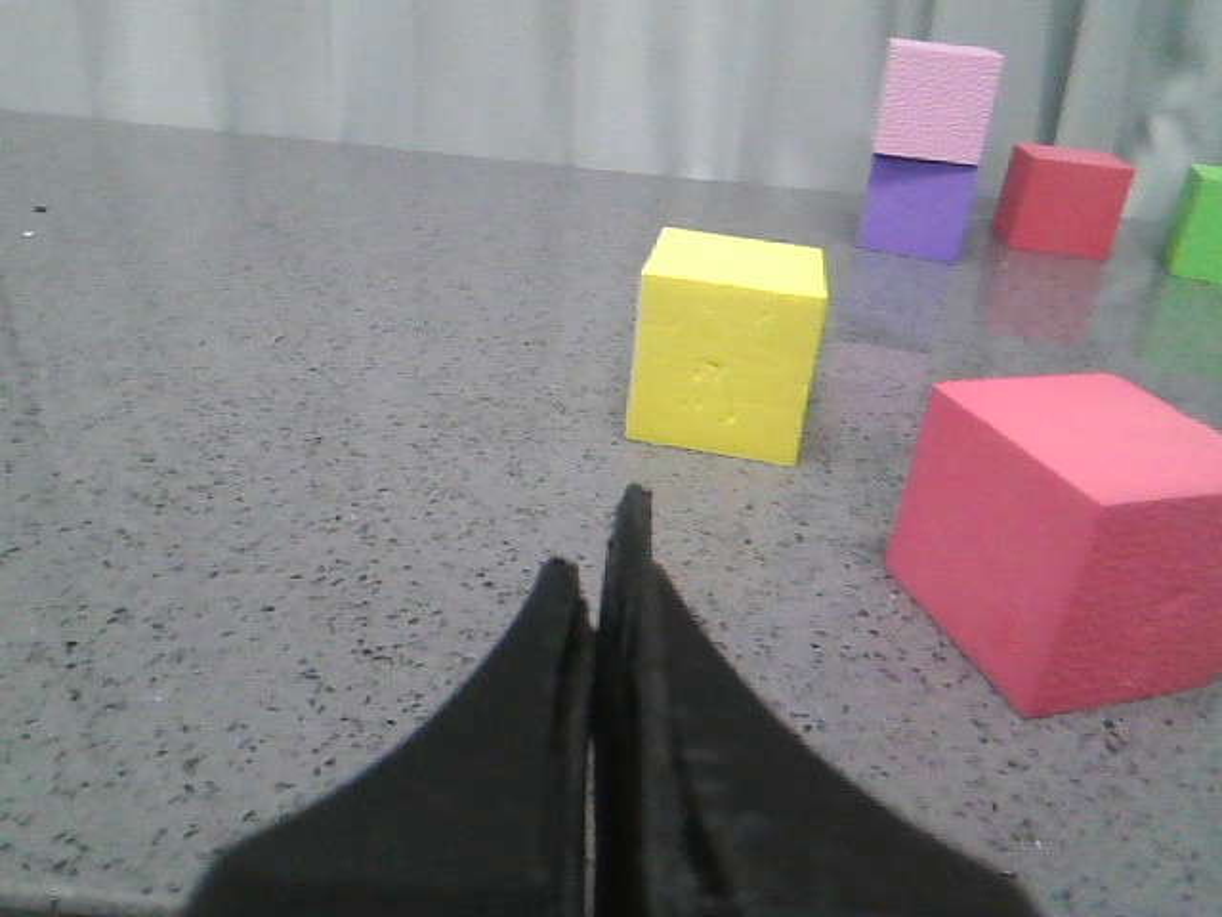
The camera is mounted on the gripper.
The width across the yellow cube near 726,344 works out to 2.4 in.
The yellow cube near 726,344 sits 12.2 in from the camera.
